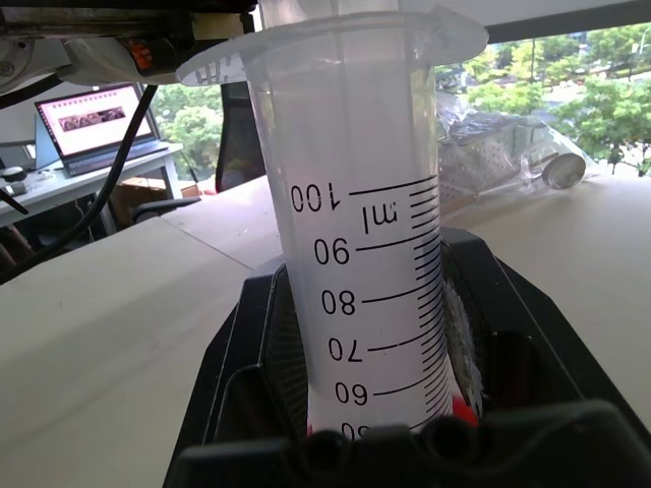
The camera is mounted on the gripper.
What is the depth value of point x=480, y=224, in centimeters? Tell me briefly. From where the picture was taken, point x=480, y=224 is about 42.8 centimeters away.
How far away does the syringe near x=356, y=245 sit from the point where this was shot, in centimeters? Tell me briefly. From the viewpoint of this photo, the syringe near x=356, y=245 is 7.5 centimeters away.
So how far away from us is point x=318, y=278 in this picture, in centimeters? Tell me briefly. In this image, the depth of point x=318, y=278 is roughly 7.9 centimeters.
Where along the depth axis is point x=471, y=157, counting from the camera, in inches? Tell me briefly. Seen from the camera, point x=471, y=157 lies at a depth of 17.2 inches.
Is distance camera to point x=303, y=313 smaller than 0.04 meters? No.
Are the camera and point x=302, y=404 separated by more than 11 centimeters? No.
